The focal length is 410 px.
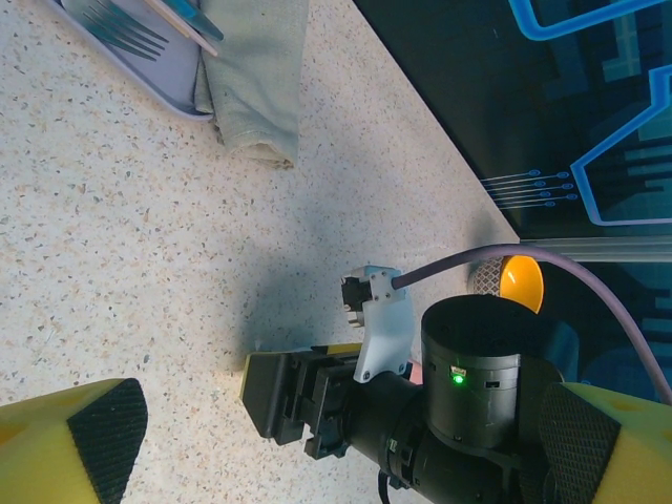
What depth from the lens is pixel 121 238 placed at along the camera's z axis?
255 mm

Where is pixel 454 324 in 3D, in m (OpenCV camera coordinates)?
(0.057, 0.036, 0.198)

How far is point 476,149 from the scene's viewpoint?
645 mm

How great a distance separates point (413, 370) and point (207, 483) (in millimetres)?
175

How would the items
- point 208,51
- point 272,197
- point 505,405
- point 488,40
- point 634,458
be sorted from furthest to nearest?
point 488,40, point 272,197, point 208,51, point 505,405, point 634,458

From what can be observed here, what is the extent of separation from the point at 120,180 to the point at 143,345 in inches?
4.23

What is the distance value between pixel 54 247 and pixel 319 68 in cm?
28.5

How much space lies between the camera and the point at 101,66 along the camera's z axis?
247mm

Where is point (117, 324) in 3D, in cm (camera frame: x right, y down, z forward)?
(-13.6, 4.6, 25.3)

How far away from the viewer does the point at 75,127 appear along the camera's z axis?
9.30 inches

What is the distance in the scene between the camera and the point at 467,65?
1.626ft

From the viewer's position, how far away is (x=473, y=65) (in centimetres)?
49.4

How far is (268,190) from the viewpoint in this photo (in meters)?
0.348

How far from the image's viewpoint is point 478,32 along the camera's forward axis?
44.9cm

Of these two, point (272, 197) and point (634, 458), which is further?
point (272, 197)

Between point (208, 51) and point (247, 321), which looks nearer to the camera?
point (208, 51)

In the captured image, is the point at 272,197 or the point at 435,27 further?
the point at 435,27

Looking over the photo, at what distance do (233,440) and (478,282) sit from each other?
0.454 meters

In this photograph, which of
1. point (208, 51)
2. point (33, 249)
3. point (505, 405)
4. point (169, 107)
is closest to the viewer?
point (505, 405)

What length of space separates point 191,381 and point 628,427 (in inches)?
10.91

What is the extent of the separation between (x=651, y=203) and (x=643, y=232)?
4.53 inches

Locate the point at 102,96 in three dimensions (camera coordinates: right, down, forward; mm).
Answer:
(-143, -95, 248)

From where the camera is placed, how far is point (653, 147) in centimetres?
55.2
